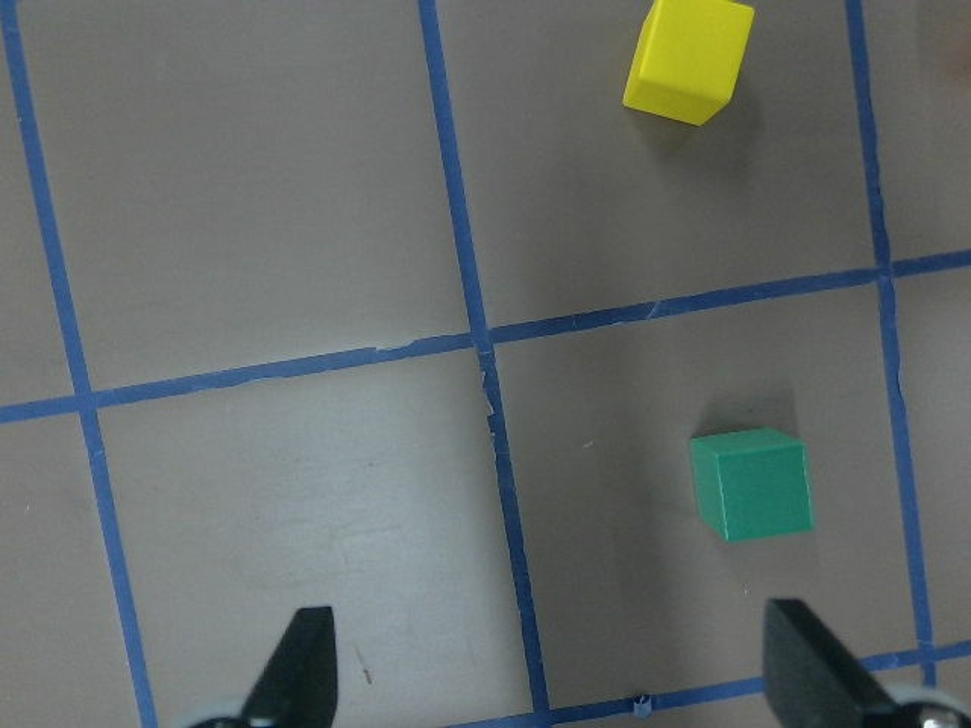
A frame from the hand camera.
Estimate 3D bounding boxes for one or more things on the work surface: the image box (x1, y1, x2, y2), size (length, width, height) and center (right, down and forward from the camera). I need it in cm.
1. green cube: [690, 428, 813, 541]; [5.1, 5.1, 5.2]; [14.4, 6.4, 39.4] cm

